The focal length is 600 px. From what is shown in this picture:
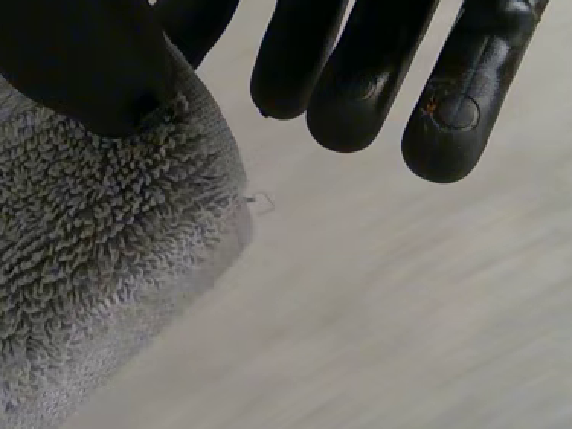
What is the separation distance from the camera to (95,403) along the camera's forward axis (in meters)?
0.543

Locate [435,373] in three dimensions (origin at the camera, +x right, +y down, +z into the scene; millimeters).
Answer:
(133, 141, 556)

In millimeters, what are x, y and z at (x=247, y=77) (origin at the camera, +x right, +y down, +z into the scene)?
(-34, -123, 531)

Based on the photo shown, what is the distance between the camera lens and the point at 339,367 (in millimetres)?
551

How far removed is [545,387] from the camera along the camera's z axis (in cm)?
56.1

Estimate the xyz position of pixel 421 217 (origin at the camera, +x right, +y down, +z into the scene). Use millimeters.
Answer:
(121, 2, 546)

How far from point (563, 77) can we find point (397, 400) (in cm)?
32.7

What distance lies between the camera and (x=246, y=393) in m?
0.548

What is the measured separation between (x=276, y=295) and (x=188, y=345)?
9.1 cm

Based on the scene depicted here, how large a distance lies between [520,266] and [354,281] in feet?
0.492

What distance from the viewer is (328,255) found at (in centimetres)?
54.4

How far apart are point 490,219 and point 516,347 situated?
11.7 centimetres

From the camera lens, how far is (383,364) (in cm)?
55.3

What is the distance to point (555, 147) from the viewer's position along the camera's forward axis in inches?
21.56

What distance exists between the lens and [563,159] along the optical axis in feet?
1.799

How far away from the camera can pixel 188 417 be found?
54.7 cm

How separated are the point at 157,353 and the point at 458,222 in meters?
0.293

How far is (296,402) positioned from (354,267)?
13.0cm
